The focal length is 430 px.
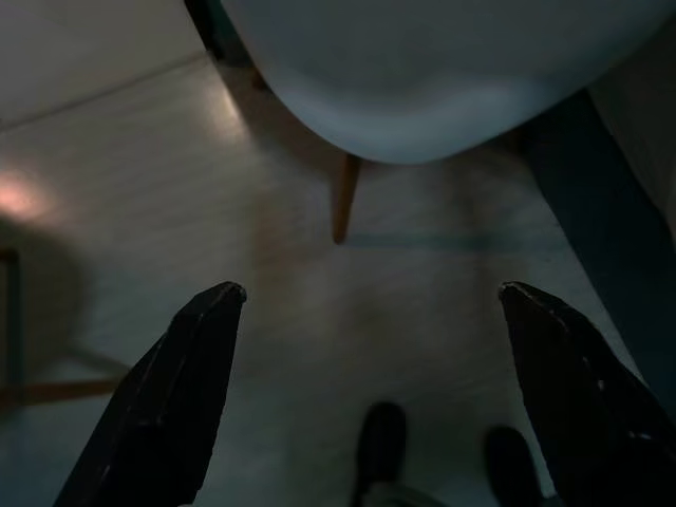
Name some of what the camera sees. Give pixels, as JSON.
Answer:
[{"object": "tiled floor", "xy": [444, 286]}]

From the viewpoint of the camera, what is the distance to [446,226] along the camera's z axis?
79.6cm

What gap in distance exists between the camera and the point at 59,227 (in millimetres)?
846

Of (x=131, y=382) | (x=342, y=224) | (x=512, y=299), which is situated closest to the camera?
(x=131, y=382)

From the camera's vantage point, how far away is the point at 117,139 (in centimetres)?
89.8

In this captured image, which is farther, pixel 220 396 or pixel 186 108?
pixel 186 108

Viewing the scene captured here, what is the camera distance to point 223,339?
0.302 ft

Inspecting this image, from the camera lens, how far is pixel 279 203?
81.2 cm

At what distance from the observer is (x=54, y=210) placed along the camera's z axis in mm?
859

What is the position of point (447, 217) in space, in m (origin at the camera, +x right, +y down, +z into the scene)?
(0.196, -0.065, 0.803)

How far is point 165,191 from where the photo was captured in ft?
2.767

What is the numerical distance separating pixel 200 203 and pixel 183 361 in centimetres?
80.1

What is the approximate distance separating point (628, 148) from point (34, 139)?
1.087 m

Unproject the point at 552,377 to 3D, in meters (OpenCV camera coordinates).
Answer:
(0.041, 0.025, 0.083)

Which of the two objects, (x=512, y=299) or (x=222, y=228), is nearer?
(x=512, y=299)

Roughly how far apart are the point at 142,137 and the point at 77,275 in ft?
1.002

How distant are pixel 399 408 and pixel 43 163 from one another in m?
0.863

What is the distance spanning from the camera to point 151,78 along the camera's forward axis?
94.8 centimetres
